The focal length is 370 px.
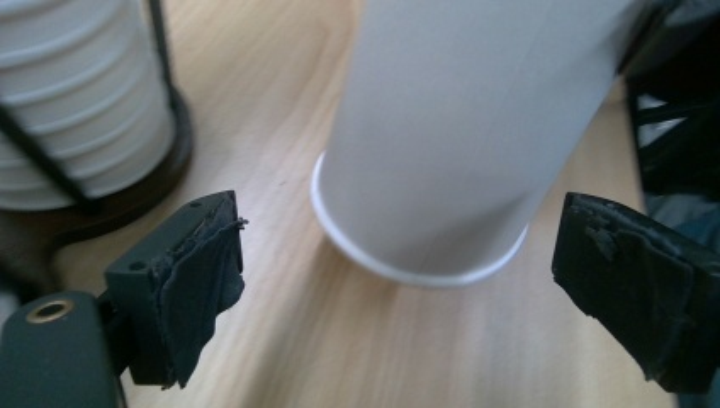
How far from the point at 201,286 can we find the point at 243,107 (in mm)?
157

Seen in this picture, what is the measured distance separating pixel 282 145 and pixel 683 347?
182 mm

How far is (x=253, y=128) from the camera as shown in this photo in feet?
0.676

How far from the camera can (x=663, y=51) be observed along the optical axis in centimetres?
7.3

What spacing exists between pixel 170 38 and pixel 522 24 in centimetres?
22.2

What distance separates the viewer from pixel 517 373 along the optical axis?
0.171 metres

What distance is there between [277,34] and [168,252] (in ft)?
0.725

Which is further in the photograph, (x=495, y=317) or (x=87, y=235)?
(x=495, y=317)

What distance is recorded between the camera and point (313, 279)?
17.1 centimetres

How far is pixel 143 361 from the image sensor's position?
0.066 metres

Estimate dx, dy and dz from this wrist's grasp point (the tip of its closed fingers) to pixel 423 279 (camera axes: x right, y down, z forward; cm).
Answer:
(1.2, 1.8, 1.3)

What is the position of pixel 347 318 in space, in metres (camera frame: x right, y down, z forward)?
(-0.006, 0.051, 0.166)

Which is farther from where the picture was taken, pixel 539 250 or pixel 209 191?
pixel 539 250

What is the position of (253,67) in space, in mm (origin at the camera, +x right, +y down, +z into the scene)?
(-66, -86, 230)

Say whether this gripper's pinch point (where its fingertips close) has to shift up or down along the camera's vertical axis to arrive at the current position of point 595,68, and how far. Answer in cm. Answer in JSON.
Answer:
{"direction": "up", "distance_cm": 3.8}

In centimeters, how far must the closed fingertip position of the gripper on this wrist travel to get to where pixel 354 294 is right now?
6.9

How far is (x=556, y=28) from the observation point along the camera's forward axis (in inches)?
2.97

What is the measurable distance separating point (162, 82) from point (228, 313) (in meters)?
0.107

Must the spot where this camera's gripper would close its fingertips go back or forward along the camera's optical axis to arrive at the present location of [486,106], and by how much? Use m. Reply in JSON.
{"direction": "back", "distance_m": 0.026}

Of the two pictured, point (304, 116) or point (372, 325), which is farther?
point (304, 116)

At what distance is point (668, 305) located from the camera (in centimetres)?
6.4

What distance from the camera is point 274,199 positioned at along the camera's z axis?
0.187 meters

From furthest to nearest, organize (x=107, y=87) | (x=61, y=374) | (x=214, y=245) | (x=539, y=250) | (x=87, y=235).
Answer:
(x=539, y=250), (x=87, y=235), (x=107, y=87), (x=214, y=245), (x=61, y=374)

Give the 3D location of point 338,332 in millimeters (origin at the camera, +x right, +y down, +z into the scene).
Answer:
(-9, 56, 162)

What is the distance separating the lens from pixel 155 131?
15.9cm

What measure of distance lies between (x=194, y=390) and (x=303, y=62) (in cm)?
19.6

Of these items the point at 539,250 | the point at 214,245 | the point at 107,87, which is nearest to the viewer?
the point at 214,245
